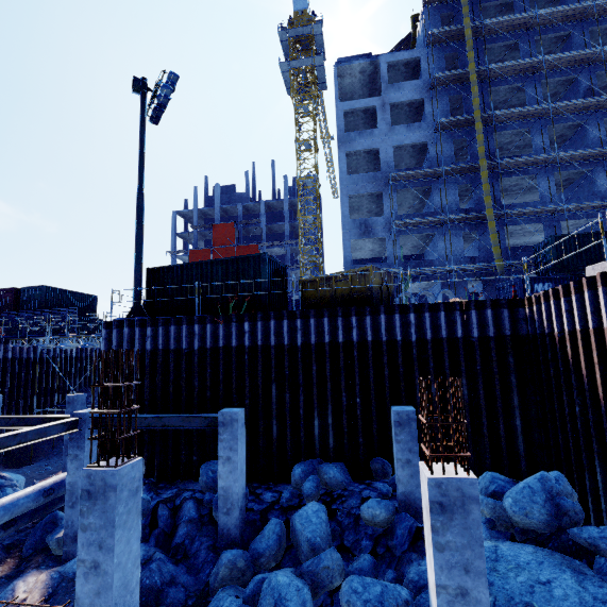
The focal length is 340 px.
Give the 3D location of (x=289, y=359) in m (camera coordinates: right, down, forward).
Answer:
(-0.50, 2.06, 12.36)

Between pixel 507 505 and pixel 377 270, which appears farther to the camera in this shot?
pixel 377 270

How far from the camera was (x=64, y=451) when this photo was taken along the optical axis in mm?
16112

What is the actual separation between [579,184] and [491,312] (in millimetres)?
22970

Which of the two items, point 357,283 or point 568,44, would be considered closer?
point 357,283

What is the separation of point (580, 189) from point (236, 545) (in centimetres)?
3568

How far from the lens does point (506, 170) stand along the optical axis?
27158 millimetres

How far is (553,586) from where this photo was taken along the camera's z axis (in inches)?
220

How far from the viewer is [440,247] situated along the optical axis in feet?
90.1

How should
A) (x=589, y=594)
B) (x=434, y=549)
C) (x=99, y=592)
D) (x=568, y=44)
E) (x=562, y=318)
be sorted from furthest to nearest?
(x=568, y=44)
(x=562, y=318)
(x=589, y=594)
(x=99, y=592)
(x=434, y=549)

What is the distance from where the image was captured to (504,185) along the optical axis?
29668mm

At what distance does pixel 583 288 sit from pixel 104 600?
1143cm

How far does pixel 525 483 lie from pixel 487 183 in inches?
910

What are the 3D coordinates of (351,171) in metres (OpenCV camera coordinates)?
(4.80, -13.17, 34.21)

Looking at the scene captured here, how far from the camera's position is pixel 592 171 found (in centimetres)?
2718

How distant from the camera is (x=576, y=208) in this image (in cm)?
2541

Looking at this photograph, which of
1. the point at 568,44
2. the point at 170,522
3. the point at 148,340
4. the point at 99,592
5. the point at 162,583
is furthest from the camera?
the point at 568,44

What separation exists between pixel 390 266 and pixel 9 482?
86.0 feet

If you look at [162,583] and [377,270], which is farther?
[377,270]

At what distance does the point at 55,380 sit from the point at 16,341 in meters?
4.14

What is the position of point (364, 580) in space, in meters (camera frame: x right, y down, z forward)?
(1.17, 5.35, 6.49)

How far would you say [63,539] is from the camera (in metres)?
10.3

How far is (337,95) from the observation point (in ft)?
102
